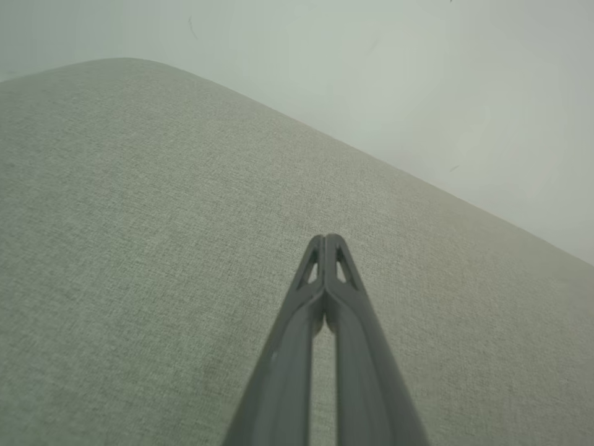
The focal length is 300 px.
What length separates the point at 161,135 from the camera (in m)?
0.284

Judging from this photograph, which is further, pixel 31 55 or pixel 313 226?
pixel 31 55

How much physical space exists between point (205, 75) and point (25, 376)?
60.3cm

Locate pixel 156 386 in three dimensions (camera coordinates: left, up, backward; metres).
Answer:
(0.067, -0.078, -0.143)

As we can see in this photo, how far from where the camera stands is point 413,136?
60.3 cm

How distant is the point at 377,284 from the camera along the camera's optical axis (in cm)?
22.6

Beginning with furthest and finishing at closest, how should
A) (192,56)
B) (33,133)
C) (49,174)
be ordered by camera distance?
(192,56), (33,133), (49,174)

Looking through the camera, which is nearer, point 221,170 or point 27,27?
point 221,170

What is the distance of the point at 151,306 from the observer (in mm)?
168

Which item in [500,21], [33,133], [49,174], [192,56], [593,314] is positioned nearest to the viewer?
[49,174]

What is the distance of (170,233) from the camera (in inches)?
8.07

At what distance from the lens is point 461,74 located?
528 millimetres

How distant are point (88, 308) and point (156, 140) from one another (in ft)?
0.541

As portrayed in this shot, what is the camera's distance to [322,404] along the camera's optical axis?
16.0 centimetres

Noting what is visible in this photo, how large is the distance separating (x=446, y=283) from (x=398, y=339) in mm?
90

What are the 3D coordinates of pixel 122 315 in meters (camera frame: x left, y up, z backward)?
(0.091, -0.048, -0.161)

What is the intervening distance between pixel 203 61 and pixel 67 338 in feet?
1.928

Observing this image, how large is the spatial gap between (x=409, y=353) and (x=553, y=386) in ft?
0.459

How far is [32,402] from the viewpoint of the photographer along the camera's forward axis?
0.416 feet

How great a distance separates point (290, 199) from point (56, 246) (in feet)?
0.535

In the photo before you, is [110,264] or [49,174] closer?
[110,264]

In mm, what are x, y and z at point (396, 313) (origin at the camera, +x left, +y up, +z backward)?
(-73, -66, -212)

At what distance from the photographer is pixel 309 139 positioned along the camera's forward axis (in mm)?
398
